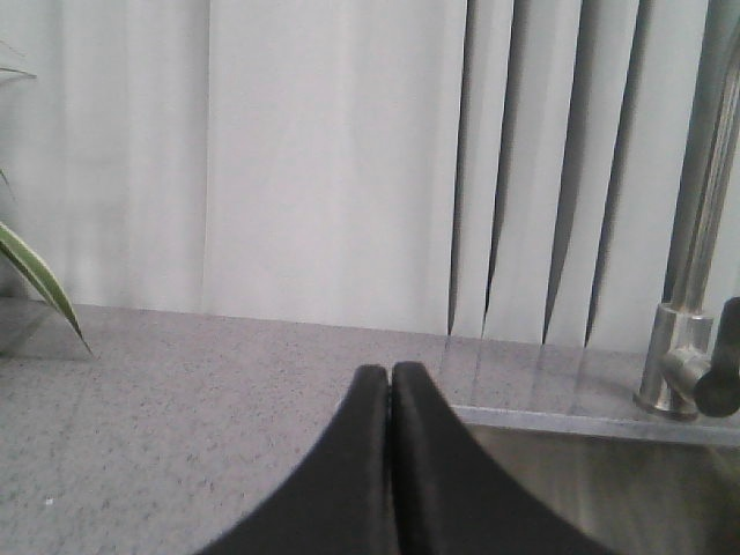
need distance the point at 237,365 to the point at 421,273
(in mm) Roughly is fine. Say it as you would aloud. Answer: two hundred twenty-nine millimetres
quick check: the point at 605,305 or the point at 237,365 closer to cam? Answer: the point at 237,365
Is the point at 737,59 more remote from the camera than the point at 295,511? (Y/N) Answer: Y
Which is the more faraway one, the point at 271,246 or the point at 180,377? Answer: the point at 271,246
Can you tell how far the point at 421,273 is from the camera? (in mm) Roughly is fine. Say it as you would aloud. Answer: six hundred twenty-four millimetres
